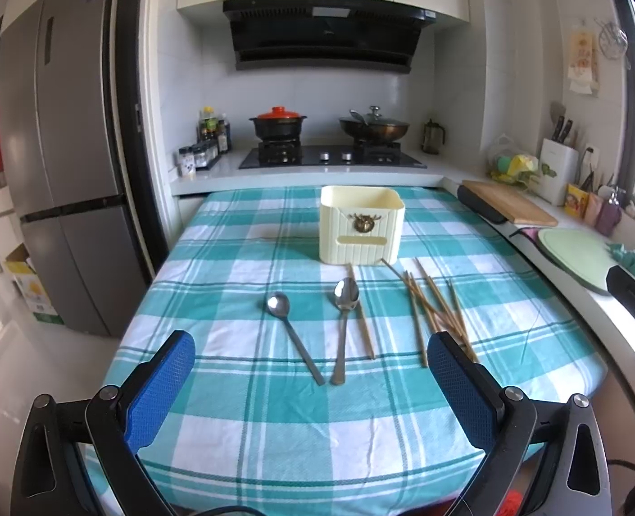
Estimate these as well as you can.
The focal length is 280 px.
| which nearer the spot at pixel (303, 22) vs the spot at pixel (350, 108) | The spot at pixel (303, 22). |
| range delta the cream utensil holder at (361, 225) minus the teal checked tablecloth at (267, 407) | 8 in. |
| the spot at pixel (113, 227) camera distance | 35 in. |
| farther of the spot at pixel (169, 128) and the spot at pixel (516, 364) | The spot at pixel (169, 128). |
